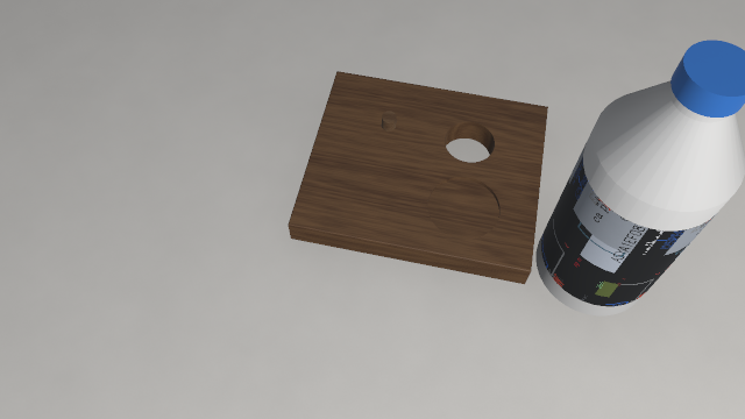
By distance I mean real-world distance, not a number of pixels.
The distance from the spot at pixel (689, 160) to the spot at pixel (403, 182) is 7 inches.
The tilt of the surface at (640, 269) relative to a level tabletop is 90°.
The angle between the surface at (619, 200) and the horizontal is 90°.
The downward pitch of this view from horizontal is 59°.
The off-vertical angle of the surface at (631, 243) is 0°.
